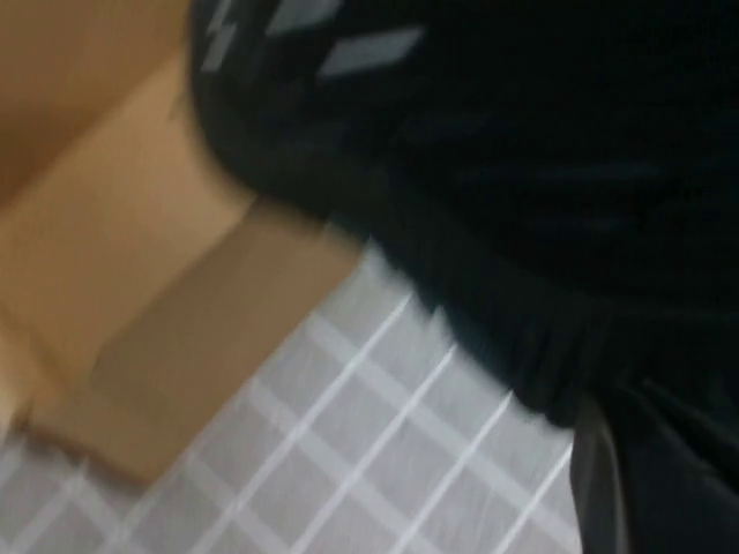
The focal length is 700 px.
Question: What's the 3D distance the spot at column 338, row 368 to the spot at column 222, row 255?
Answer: Approximately 13 centimetres.

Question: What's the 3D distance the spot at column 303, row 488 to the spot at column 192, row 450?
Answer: Approximately 7 centimetres.

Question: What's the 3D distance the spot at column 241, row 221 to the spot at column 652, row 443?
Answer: Approximately 22 centimetres.

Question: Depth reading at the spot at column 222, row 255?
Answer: It's about 29 centimetres away.

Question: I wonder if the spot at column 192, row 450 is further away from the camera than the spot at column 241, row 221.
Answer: yes

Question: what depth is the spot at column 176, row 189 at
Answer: 45 centimetres from the camera.

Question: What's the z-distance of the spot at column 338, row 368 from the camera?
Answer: I'd say 40 centimetres.

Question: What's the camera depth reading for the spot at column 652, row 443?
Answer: The depth is 9 centimetres.

